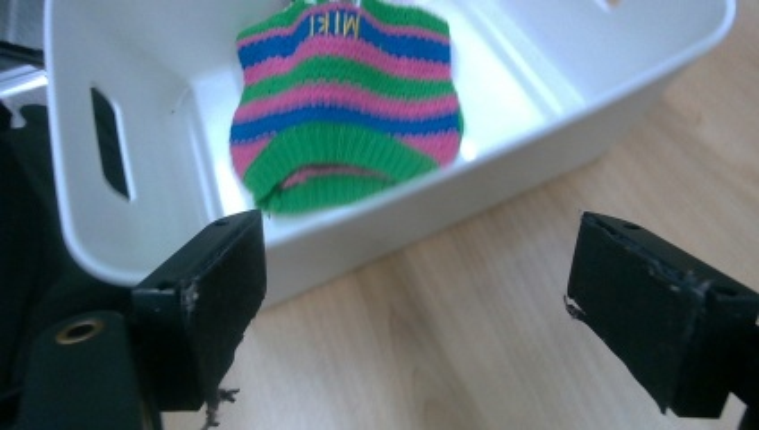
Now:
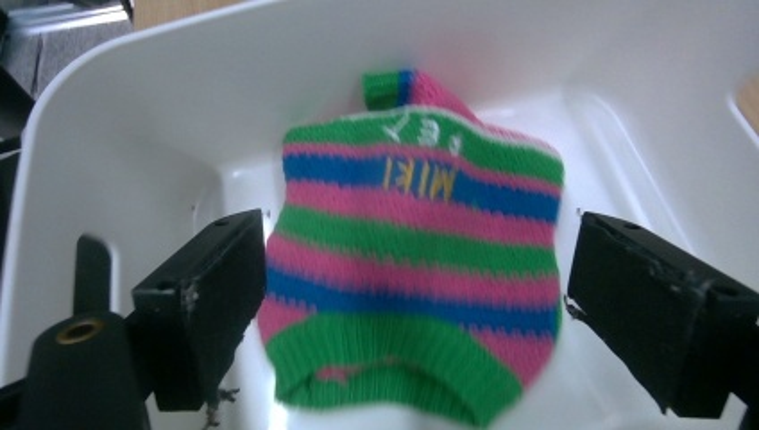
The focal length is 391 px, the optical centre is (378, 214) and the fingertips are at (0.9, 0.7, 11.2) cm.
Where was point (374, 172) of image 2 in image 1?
[303, 31]
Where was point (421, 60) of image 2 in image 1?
out of view
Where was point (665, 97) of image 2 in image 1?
out of view
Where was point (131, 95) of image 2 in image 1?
out of view
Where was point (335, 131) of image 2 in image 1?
[273, 20]
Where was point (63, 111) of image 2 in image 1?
[67, 15]
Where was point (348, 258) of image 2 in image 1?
[293, 91]
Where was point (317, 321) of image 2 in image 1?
[278, 139]
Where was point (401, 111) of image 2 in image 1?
out of view
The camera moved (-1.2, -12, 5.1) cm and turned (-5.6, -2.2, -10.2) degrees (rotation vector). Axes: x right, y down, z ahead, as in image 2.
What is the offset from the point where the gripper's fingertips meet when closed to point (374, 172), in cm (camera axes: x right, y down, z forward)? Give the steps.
In image 1: (303, 31)
Lens distortion: small
Without the rotation = (303, 31) rotated by (5.6, 2.2, 10.2) degrees = (353, -27)
Parallax in y = -27 - 172 = -199 px
Pixels from centre = -27 - 214 = -241 px
Depth = (focal length * move down - pixels from centre * move ahead) / parallax = (391 * (-12) - (-241) * 5.1) / (-199) = (-4692 - (-1229.1)) / (-199) = -3462.9 / (-199) = 17.4 cm
Right of the camera = (x - centre x) * depth / focal length = (374 - 378) * 17.4 / 391 = -0.2 cm
Down from the camera = (y - centre y) * depth / focal length = (172 - 214) * 17.4 / 391 = -1.9 cm
From the fingertips = (right, down, depth) - fingertips = (-0.2, -1.9, 17.4) - (0.9, 0.7, 11.2) = (-1.1, -2.6, 6.2) cm
Between the fingers? no
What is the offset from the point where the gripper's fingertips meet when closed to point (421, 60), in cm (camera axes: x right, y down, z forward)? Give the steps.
In image 1: out of view, so can't triangulate
Estimated depth ~ 19.4 cm
Right of the camera = (x - centre x) * depth / focal length = (421 - 378) * 19.4 / 391 = 2.1 cm
Down from the camera = (y - centre y) * depth / focal length = (60 - 214) * 19.4 / 391 = -7.6 cm
From the fingertips = (right, down, depth) - fingertips = (2.1, -7.6, 19.4) - (0.9, 0.7, 11.2) = (1.2, -8.3, 8.2) cm
Between the fingers? no
